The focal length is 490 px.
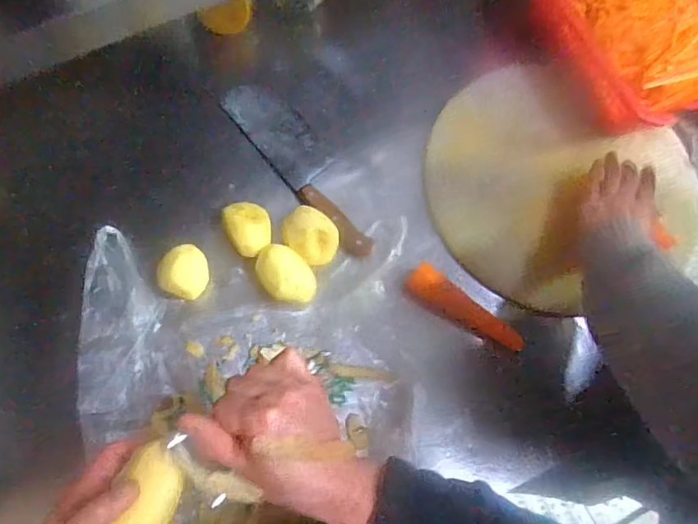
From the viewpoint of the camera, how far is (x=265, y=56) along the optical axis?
27.28 inches

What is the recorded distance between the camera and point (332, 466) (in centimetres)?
32.8

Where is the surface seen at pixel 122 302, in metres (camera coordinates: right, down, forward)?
(-0.266, 0.047, 0.554)

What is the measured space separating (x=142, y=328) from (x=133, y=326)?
0.034ft

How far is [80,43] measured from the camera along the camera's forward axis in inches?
22.12

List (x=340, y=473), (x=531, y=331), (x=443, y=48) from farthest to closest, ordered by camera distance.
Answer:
(x=443, y=48)
(x=531, y=331)
(x=340, y=473)

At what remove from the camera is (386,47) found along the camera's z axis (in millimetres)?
717

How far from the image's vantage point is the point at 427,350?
60.4cm

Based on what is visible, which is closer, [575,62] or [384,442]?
[384,442]

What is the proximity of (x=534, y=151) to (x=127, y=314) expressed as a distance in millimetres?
551

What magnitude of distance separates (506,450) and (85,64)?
0.680 metres

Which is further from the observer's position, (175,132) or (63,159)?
(175,132)

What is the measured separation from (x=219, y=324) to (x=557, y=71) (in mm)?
526

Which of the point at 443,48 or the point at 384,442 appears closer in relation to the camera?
the point at 384,442

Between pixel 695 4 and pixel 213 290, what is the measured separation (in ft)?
2.243

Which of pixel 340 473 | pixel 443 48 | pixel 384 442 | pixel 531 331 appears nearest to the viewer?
pixel 340 473

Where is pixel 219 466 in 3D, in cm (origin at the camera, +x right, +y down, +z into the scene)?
(-9.1, 14.3, 33.4)

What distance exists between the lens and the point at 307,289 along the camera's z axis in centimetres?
58.7

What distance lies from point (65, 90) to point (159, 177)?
145 mm

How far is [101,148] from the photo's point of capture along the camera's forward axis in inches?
23.62

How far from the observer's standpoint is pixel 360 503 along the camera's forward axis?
333 mm

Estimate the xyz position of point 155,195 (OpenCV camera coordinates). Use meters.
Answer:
(-0.255, -0.087, 0.629)

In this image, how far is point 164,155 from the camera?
2.090 feet
